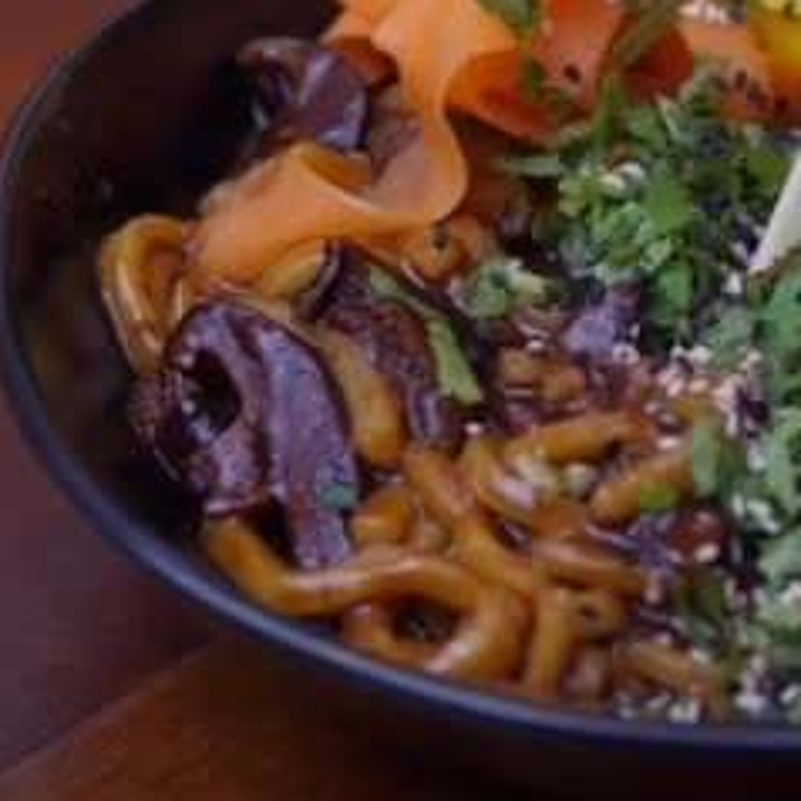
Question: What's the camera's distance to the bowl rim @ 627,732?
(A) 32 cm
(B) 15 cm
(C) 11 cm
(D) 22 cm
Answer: (A) 32 cm

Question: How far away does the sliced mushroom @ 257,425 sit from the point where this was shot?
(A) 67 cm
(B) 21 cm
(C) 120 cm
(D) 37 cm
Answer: (D) 37 cm

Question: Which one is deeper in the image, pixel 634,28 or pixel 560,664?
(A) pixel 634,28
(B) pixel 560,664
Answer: (A) pixel 634,28

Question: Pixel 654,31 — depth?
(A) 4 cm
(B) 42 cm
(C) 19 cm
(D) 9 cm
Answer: (B) 42 cm

